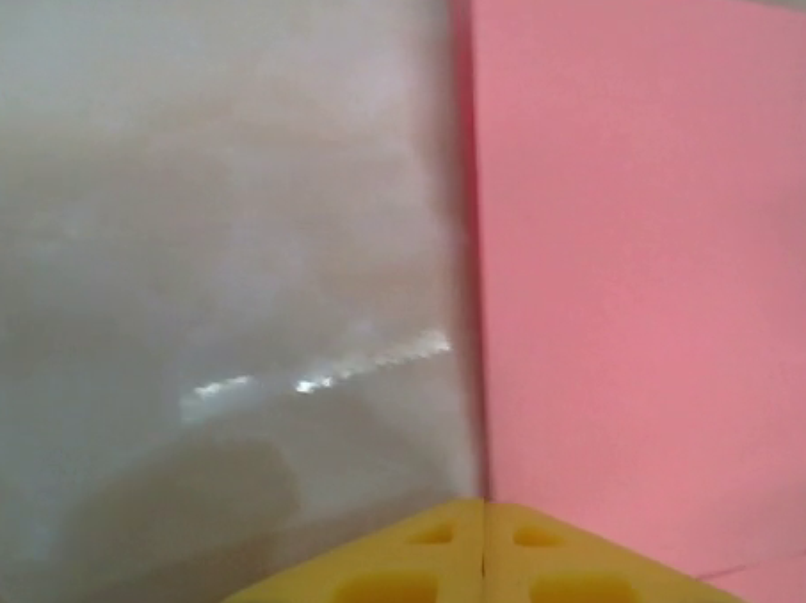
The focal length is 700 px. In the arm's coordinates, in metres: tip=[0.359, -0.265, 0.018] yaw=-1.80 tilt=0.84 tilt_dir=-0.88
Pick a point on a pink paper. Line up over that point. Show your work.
Pink paper: pixel (685, 392)
Where the gripper would land: (467, 532)
Offset right in the picture: about 0.043 m
Offset up in the picture: about 0.020 m
Picture right, in the arm's axes = (cos(yaw), sin(yaw)) = (cos(-1.80), sin(-1.80)) = (-0.227, -0.974)
Picture up, in the arm's axes = (-sin(yaw), cos(yaw)) = (0.974, -0.227)
Move = offset right * picture right + offset up * picture up = 0.043 * (-0.227, -0.974) + 0.020 * (0.974, -0.227) = (0.010, -0.046) m
Goal = tip + move = (0.359, -0.265) + (0.010, -0.046) = (0.369, -0.311) m
Length of the move = sqrt(0.010^2 + (-0.046)^2) = 0.047 m
Lined up before the move (within 0.02 m)? 0.047 >= 0.02, so no
